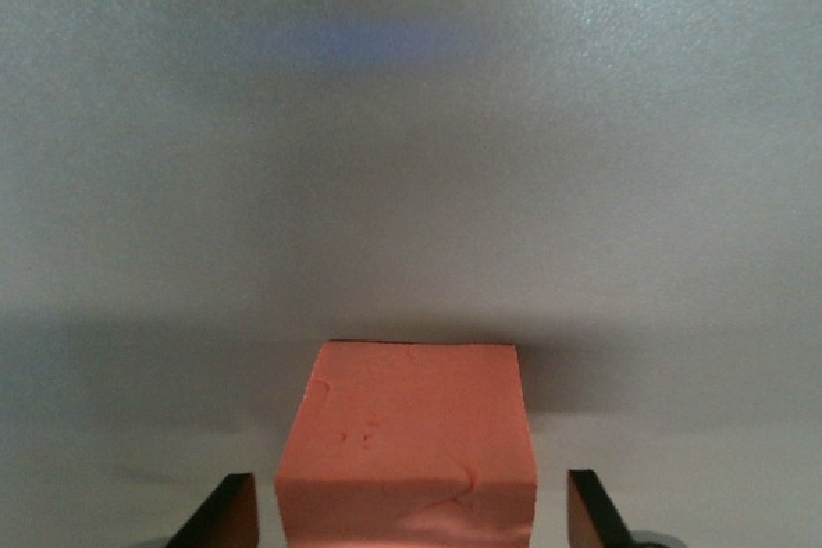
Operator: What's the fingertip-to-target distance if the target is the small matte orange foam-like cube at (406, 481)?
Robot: 0.039 meters.
